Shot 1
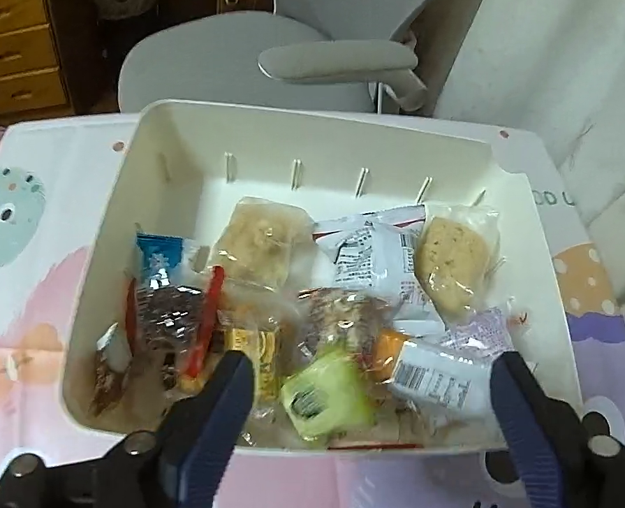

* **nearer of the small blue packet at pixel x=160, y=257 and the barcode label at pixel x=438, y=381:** the barcode label
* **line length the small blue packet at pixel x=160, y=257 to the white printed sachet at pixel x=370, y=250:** 15.6 cm
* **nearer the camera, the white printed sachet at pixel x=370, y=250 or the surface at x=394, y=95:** the white printed sachet at pixel x=370, y=250
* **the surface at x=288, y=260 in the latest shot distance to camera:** 31.8 cm
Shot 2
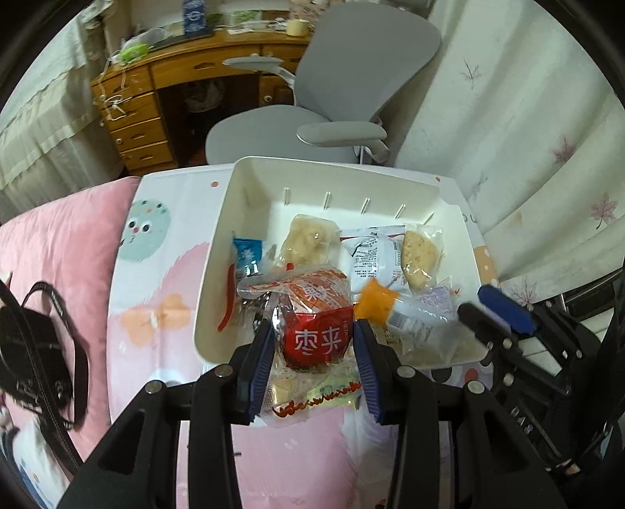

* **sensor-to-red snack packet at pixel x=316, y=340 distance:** 10.7 cm
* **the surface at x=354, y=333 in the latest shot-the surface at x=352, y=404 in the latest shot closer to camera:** the surface at x=354, y=333 in the latest shot
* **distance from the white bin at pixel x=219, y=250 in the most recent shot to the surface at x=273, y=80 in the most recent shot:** 96.4 cm
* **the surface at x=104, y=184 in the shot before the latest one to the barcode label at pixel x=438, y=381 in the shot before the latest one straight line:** 33.0 cm
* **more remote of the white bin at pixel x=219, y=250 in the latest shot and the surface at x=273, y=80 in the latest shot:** the surface at x=273, y=80 in the latest shot
